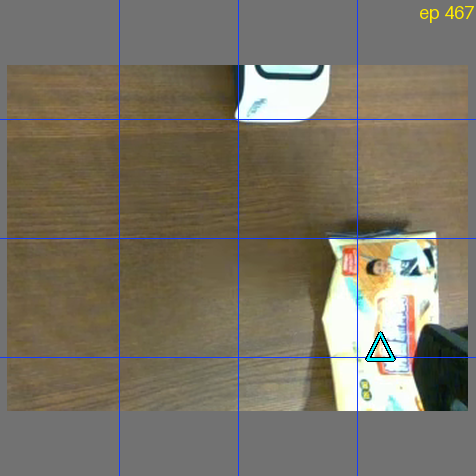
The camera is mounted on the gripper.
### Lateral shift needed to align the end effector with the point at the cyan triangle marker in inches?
right: 7.1

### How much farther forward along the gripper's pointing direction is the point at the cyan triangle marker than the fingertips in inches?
10.4

